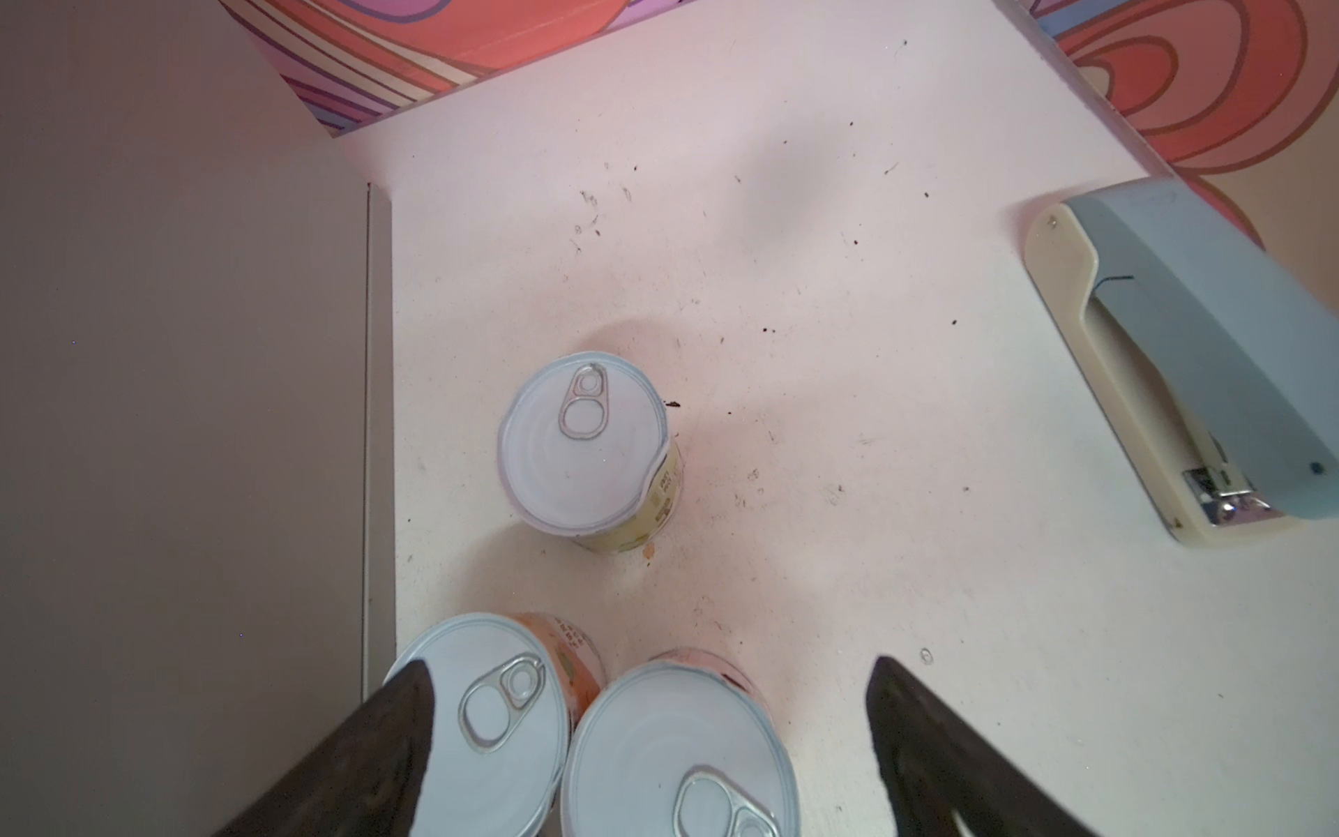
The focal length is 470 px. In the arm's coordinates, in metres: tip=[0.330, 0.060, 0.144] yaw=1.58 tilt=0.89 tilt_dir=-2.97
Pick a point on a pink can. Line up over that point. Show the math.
Pink can: pixel (681, 753)
Spot straight below the gripper: (679, 663)
Error right in the picture ≈ 0.000 m
Error up in the picture ≈ -0.025 m
Picture right, in the arm's axes = (cos(yaw), sin(yaw)) = (cos(1.58), sin(1.58)) = (-0.009, 1.000)
Picture up, in the arm's axes = (-sin(yaw), cos(yaw)) = (-1.000, -0.009)
Move = error right × picture right + error up × picture up = 0.000 × (-0.009, 1.000) + (-0.025) × (-1.000, -0.009) = (0.025, 0.000) m
Goal = tip + move = (0.330, 0.060) + (0.025, 0.000) = (0.355, 0.060) m
Length of the move = √(0.025² + 0.000²) = 0.025 m
Lined up before moving (within 0.02 m)? 0.025 ≥ 0.02, so no
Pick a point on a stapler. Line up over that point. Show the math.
Stapler: pixel (1189, 348)
Spot straight below the gripper: (679, 663)
Error right in the picture ≈ 0.200 m
Error up in the picture ≈ 0.101 m
Picture right, in the arm's axes = (cos(yaw), sin(yaw)) = (cos(1.58), sin(1.58)) = (-0.009, 1.000)
Picture up, in the arm's axes = (-sin(yaw), cos(yaw)) = (-1.000, -0.009)
Move = error right × picture right + error up × picture up = 0.200 × (-0.009, 1.000) + 0.101 × (-1.000, -0.009) = (-0.103, 0.199) m
Goal = tip + move = (0.330, 0.060) + (-0.103, 0.199) = (0.227, 0.259) m
Length of the move = √((-0.103)² + 0.199²) = 0.224 m
Lined up before moving (within 0.02 m)? 0.224 ≥ 0.02, so no
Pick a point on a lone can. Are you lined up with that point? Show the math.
Lone can: pixel (586, 450)
Spot straight below the gripper: (679, 663)
Error right in the picture ≈ -0.035 m
Error up in the picture ≈ 0.073 m
Picture right, in the arm's axes = (cos(yaw), sin(yaw)) = (cos(1.58), sin(1.58)) = (-0.009, 1.000)
Picture up, in the arm's axes = (-sin(yaw), cos(yaw)) = (-1.000, -0.009)
Move = error right × picture right + error up × picture up = -0.035 × (-0.009, 1.000) + 0.073 × (-1.000, -0.009) = (-0.073, -0.036) m
Goal = tip + move = (0.330, 0.060) + (-0.073, -0.036) = (0.257, 0.024) m
Length of the move = √((-0.073)² + (-0.036)²) = 0.081 m
Lined up (within 0.02 m)? 0.081 ≥ 0.02, so no
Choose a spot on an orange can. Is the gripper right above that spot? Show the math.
Orange can: pixel (492, 709)
Spot straight below the gripper: (679, 663)
Error right in the picture ≈ -0.066 m
Error up in the picture ≈ -0.014 m
Picture right, in the arm's axes = (cos(yaw), sin(yaw)) = (cos(1.58), sin(1.58)) = (-0.009, 1.000)
Picture up, in the arm's axes = (-sin(yaw), cos(yaw)) = (-1.000, -0.009)
Move = error right × picture right + error up × picture up = -0.066 × (-0.009, 1.000) + (-0.014) × (-1.000, -0.009) = (0.015, -0.066) m
Goal = tip + move = (0.330, 0.060) + (0.015, -0.066) = (0.345, -0.006) m
Length of the move = √(0.015² + (-0.066)²) = 0.068 m
Lined up (within 0.02 m)? 0.068 ≥ 0.02, so no
